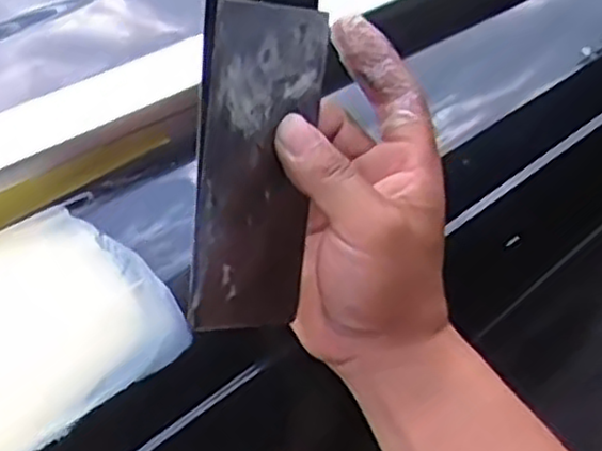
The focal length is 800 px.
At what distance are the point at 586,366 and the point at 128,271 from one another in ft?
1.121

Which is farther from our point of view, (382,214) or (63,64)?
(63,64)

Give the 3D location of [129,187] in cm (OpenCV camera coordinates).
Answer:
(-8.6, -1.9, 39.4)

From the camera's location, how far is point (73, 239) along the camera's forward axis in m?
0.374

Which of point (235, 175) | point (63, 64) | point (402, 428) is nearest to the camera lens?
point (235, 175)

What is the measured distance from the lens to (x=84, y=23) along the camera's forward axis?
603 millimetres

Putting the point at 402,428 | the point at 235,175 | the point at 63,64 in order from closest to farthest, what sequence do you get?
the point at 235,175, the point at 402,428, the point at 63,64

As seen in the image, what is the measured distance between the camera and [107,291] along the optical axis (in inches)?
14.18

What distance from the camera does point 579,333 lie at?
0.558 m

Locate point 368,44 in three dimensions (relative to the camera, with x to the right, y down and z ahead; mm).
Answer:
(29, -78, 352)

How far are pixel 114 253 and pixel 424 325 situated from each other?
14.4 centimetres

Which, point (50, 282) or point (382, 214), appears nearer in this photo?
point (382, 214)

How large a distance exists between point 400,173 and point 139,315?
130 mm

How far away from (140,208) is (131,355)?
0.257 feet

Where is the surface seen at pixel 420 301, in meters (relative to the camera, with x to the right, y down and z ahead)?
(0.048, 0.031, 0.339)

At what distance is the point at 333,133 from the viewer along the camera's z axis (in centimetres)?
36.6

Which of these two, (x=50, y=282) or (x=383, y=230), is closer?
(x=383, y=230)

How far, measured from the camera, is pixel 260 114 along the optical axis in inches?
12.69

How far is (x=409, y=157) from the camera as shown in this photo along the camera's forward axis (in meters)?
0.349

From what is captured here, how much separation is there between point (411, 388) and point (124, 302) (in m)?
0.130

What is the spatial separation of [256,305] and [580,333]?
0.303m

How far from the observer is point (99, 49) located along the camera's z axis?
24.18 inches

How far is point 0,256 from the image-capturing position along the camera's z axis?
1.220 ft
